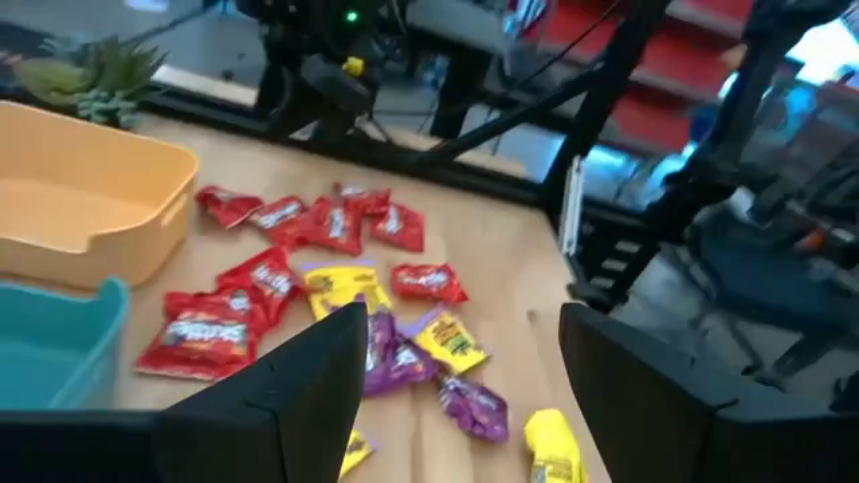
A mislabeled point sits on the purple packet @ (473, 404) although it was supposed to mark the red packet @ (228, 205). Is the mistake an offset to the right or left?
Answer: right
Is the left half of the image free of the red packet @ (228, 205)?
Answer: no
